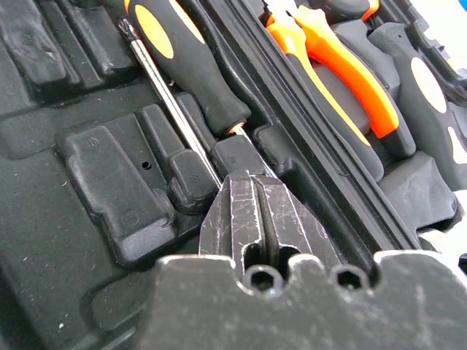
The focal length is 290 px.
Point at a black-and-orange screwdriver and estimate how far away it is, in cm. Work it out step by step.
Position in the image: (174, 40)
Edges: (173, 80), (212, 54)
Apparent span = √((212 − 173)² + (80 − 54)²) = 47 px
Real span ≈ 2.2 cm
Depth = focal length × real span / apparent span = 290 × 2.2 / 47 = 13.6 cm
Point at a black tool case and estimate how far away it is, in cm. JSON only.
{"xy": [106, 193], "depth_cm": 9.6}
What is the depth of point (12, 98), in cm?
11.2
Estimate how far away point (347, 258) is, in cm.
12.5
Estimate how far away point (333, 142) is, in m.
0.133
